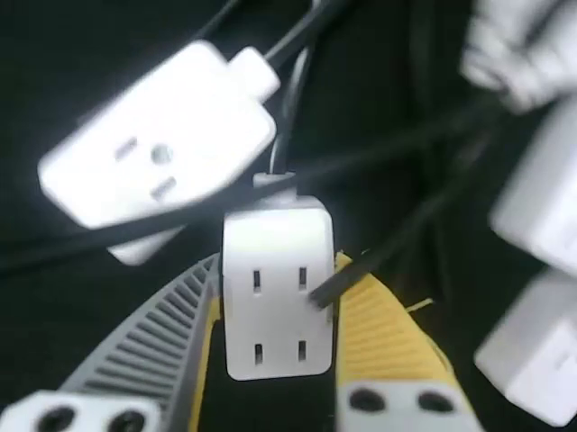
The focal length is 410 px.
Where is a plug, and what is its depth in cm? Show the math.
Pixel: (277, 240)
Edges: (278, 194), (278, 376)
Apparent size = 376 − 194 = 182 px
Physical size ≈ 5.6 cm
Distance from the camera = focal length × physical size ÷ apparent size = 410 × 5.6 ÷ 182 = 12.6 cm
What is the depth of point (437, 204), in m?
0.13
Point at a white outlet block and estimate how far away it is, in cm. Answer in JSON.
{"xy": [178, 135], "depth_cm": 11.7}
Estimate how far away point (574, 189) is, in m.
0.11
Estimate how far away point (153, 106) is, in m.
0.11
